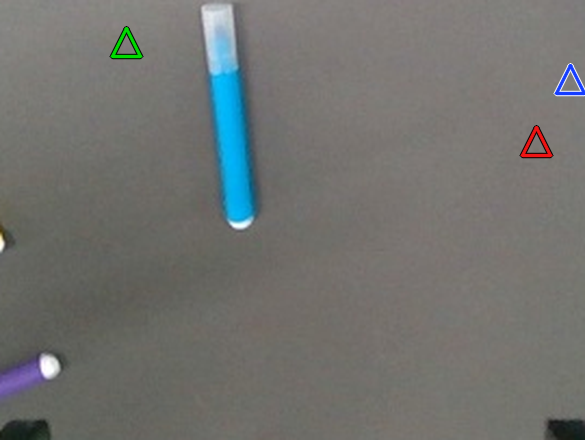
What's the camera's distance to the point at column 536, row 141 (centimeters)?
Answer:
47.1 cm
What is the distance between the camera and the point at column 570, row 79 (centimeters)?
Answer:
44.9 cm
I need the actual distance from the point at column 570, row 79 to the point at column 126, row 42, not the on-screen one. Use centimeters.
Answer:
24.1 cm
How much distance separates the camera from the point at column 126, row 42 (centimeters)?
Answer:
44.4 cm
